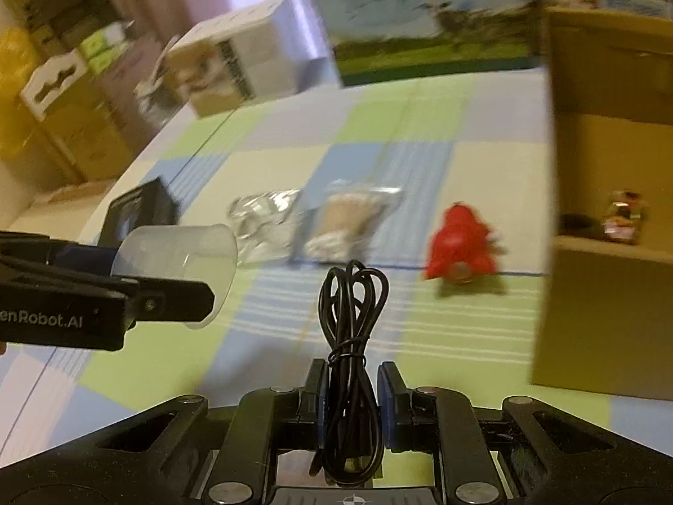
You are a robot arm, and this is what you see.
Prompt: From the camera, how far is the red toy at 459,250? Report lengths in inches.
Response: 11.2 in

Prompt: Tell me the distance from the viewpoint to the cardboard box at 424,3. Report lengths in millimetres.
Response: 450 mm

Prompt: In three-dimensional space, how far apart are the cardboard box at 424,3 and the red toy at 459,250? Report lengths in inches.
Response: 14.3 in

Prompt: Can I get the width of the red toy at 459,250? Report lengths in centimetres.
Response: 4.3 cm

